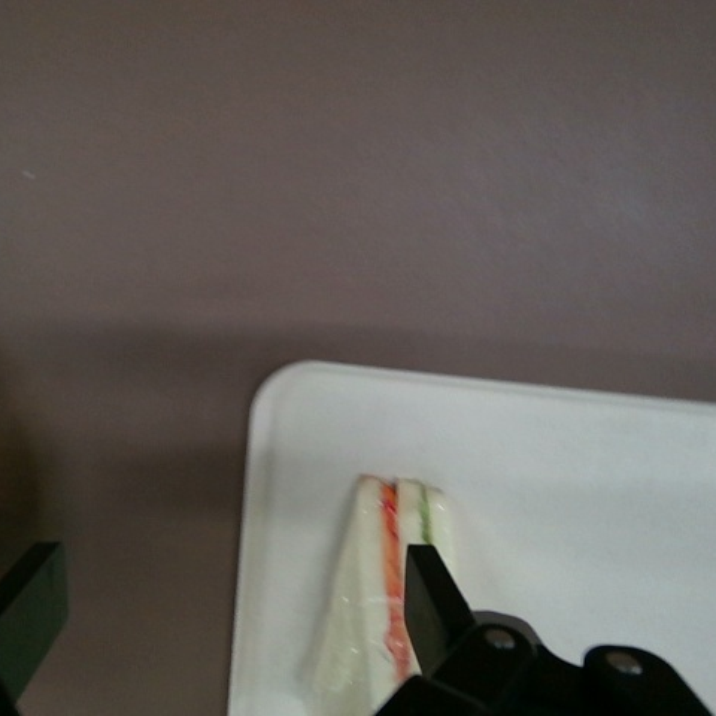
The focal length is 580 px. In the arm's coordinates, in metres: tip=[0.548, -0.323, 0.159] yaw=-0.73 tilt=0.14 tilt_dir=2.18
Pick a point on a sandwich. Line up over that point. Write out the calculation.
Sandwich: pixel (378, 597)
Where the gripper would land: (298, 423)
Gap right in the image: about 0.043 m
Gap up in the image: about -0.092 m
Image right, in the arm's axes = (cos(yaw), sin(yaw)) = (cos(-0.73), sin(-0.73)) = (0.745, -0.667)
Image up, in the arm's axes = (-sin(yaw), cos(yaw)) = (0.667, 0.745)
Move = gap right * image right + gap up * image up = 0.043 * (0.745, -0.667) + (-0.092) * (0.667, 0.745) = (-0.029, -0.097) m
Goal = tip + move = (0.548, -0.323) + (-0.029, -0.097) = (0.519, -0.420) m
Distance to move = sqrt((-0.029)^2 + (-0.097)^2) = 0.101 m
Lined up to begin with (within 0.02 m)? 0.101 >= 0.02, so no
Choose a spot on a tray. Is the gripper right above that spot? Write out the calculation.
Tray: pixel (578, 492)
Where the gripper would land: (298, 423)
Gap right in the image: about 0.148 m
Gap up in the image: about -0.037 m
Image right, in the arm's axes = (cos(yaw), sin(yaw)) = (cos(-0.73), sin(-0.73)) = (0.745, -0.667)
Image up, in the arm's axes = (-sin(yaw), cos(yaw)) = (0.667, 0.745)
Move = gap right * image right + gap up * image up = 0.148 * (0.745, -0.667) + (-0.037) * (0.667, 0.745) = (0.086, -0.126) m
Goal = tip + move = (0.548, -0.323) + (0.086, -0.126) = (0.634, -0.449) m
Distance to move = sqrt(0.086^2 + (-0.126)^2) = 0.153 m
Lined up (within 0.02 m)? 0.153 >= 0.02, so no
